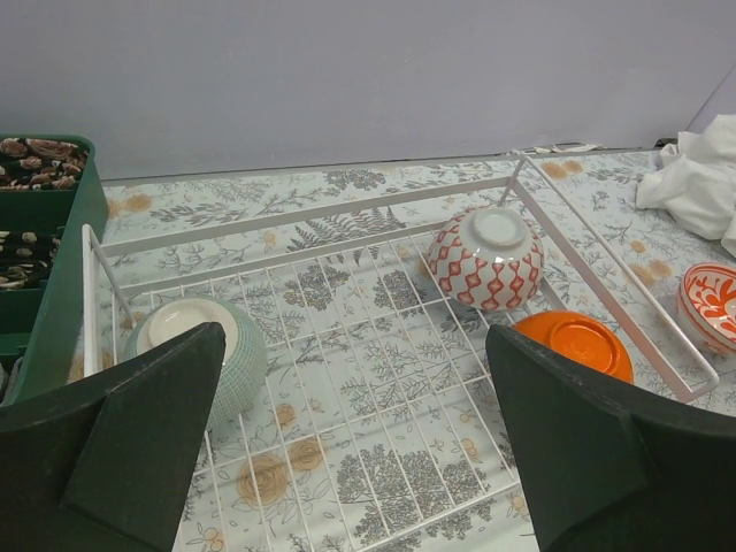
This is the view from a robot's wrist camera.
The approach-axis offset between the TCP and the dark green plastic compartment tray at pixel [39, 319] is 10.5 centimetres.
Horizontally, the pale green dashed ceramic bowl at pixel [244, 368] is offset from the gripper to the left.
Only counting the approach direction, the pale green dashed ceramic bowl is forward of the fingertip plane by 8.0 centimetres.
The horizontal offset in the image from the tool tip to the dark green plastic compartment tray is 23.5 centimetres to the left.
